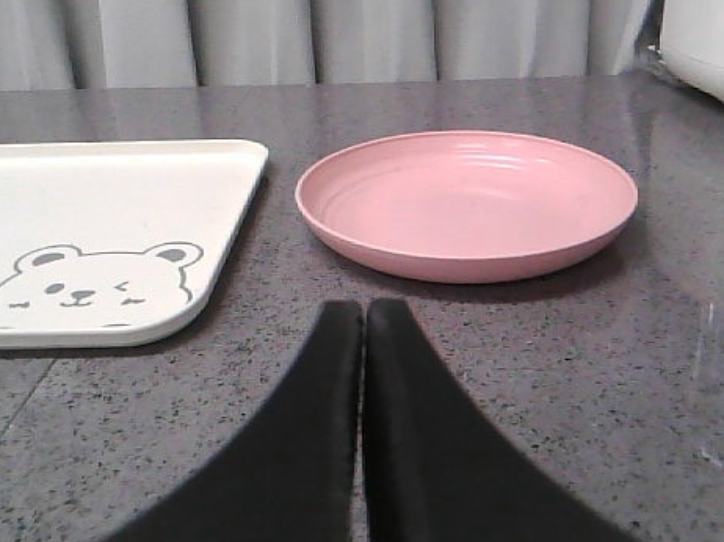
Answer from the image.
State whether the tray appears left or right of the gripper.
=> Hmm, left.
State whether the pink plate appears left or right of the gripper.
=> Hmm, right.
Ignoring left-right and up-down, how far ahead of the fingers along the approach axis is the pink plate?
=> Around 0.348 m to go.
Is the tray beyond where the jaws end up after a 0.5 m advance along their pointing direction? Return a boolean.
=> False
